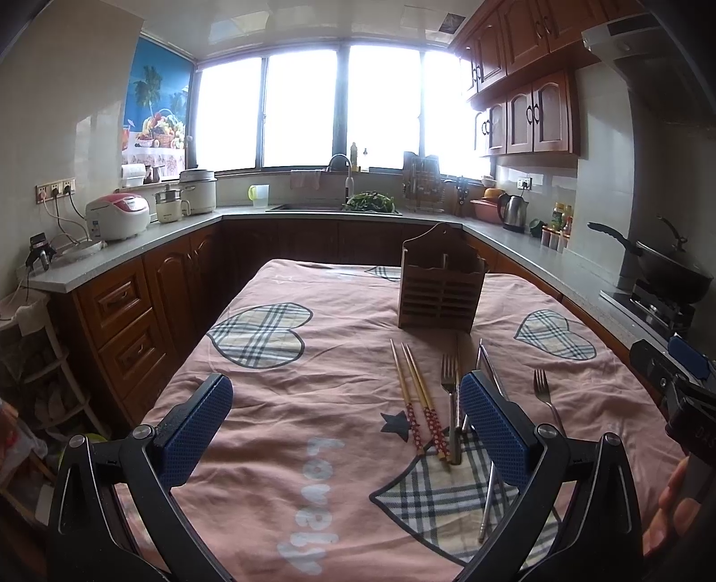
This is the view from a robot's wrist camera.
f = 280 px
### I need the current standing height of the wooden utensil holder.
15.3cm.

